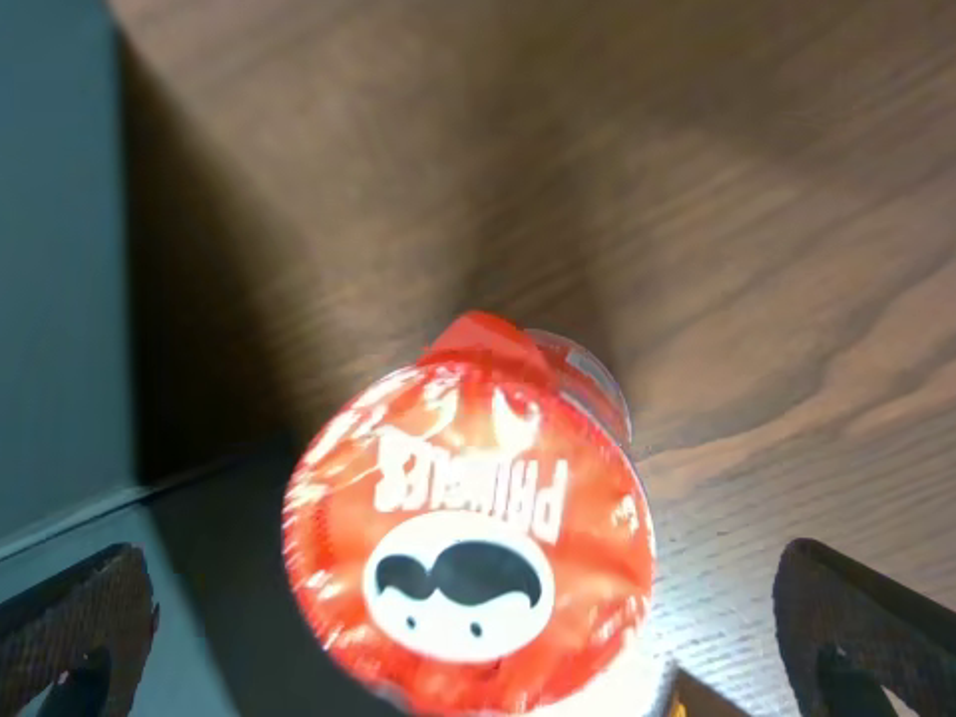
TCP to the red chip can at (471, 526) along tool axis (m) = 0.03
